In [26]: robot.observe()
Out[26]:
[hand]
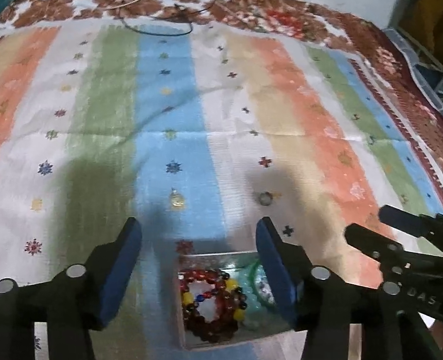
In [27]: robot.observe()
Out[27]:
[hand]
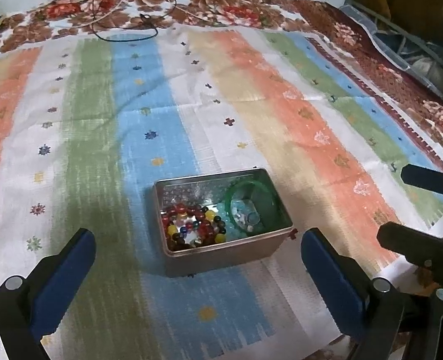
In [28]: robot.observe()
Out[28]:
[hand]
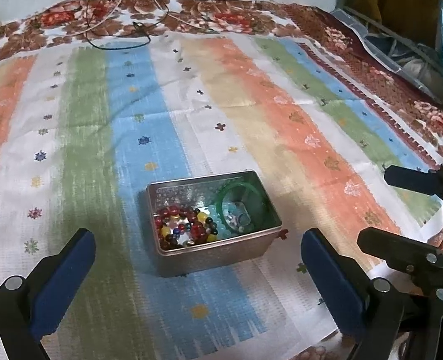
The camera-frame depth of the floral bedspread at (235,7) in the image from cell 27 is eight hundred thirty-seven millimetres.
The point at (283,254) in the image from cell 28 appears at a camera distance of three hundred twenty-four millimetres.
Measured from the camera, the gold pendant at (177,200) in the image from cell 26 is three hundred thirty-one millimetres away.
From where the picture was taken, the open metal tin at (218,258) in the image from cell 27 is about two hundred sixty-six millimetres away.
